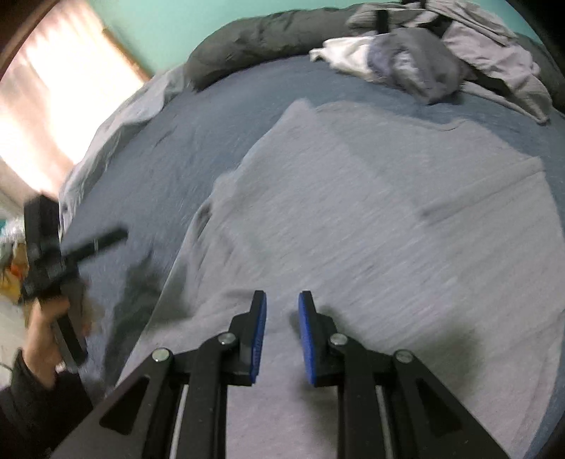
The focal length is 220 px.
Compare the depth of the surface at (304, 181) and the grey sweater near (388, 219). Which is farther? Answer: surface at (304, 181)
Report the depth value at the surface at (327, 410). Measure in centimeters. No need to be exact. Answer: 14
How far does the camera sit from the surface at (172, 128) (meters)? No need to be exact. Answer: 0.58
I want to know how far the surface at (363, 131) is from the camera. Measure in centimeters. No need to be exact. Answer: 26
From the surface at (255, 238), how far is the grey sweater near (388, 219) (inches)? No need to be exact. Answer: 6
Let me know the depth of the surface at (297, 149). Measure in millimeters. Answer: 283
